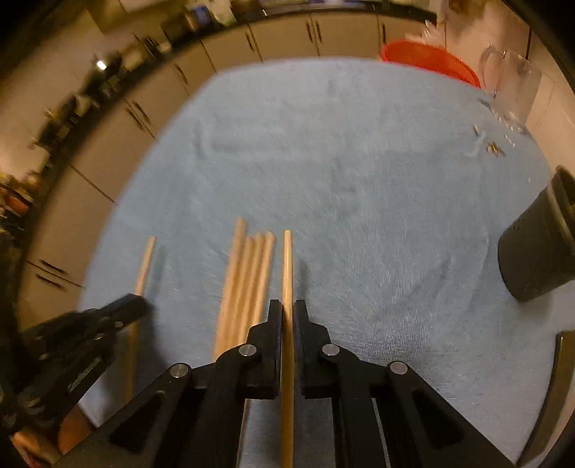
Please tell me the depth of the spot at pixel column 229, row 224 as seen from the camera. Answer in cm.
19.3 centimeters

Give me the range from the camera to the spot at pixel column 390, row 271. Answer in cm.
14.6 centimeters

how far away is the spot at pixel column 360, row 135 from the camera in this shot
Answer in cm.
20.5 centimeters

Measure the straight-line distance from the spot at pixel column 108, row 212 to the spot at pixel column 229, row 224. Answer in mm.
875 millimeters

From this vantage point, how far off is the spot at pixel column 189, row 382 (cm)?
6.0 centimeters

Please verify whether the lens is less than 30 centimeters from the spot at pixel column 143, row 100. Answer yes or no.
No

